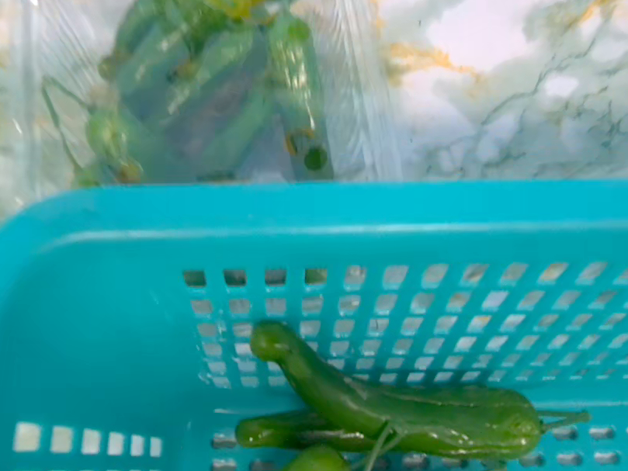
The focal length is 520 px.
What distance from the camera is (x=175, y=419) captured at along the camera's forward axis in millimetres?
184

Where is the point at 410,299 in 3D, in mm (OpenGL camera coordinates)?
(26, -17, -146)

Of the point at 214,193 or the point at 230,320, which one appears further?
the point at 230,320

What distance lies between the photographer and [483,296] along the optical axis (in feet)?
0.487

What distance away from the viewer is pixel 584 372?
199 millimetres

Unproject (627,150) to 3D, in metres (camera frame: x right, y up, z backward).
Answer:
(0.150, 0.036, -0.274)

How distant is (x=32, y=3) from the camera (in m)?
0.271

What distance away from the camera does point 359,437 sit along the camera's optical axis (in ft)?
0.538

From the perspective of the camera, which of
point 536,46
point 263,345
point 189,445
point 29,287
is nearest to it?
point 29,287

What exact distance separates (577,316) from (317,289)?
0.083 m

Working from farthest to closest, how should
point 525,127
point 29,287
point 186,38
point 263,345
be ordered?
point 525,127
point 186,38
point 263,345
point 29,287

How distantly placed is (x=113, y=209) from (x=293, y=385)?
2.81 inches

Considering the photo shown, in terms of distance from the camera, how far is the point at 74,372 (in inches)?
5.22

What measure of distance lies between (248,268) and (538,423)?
0.112 m

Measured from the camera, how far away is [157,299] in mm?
137

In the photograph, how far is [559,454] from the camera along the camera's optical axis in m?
0.206

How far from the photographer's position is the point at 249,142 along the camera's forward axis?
8.32 inches

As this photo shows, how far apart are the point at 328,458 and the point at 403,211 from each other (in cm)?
7.3

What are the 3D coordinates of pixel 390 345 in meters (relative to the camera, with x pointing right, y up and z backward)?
(0.024, -0.034, -0.166)

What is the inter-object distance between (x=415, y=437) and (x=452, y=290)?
0.048 meters

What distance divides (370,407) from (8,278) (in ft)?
0.346

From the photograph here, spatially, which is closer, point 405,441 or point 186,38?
point 405,441

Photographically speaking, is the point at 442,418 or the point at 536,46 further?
the point at 536,46
